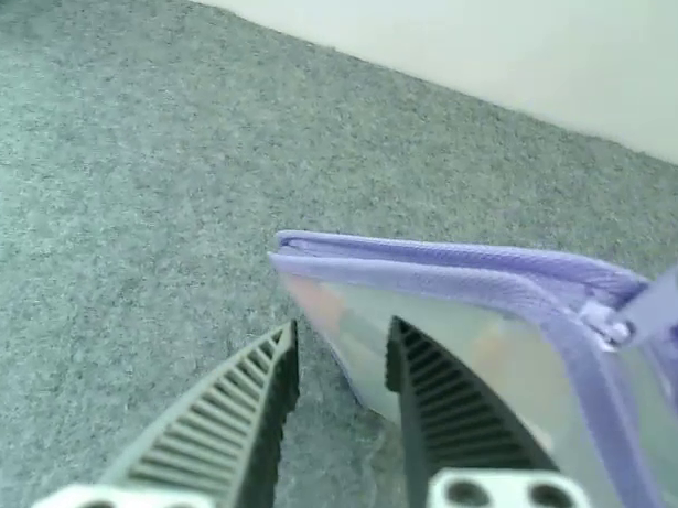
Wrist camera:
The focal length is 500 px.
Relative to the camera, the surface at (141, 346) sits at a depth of 11.5in.
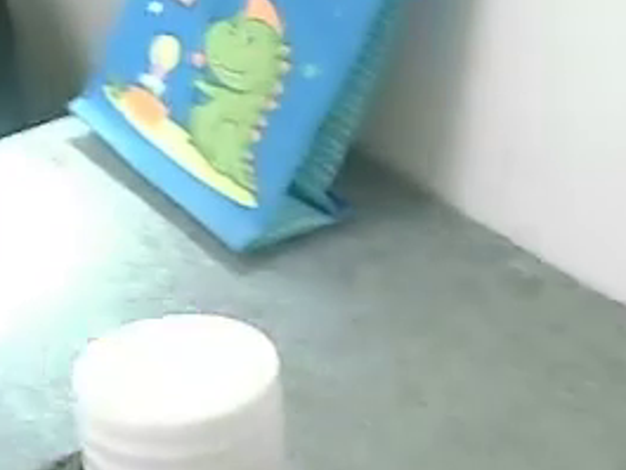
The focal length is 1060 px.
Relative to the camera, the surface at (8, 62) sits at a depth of 33.8in.
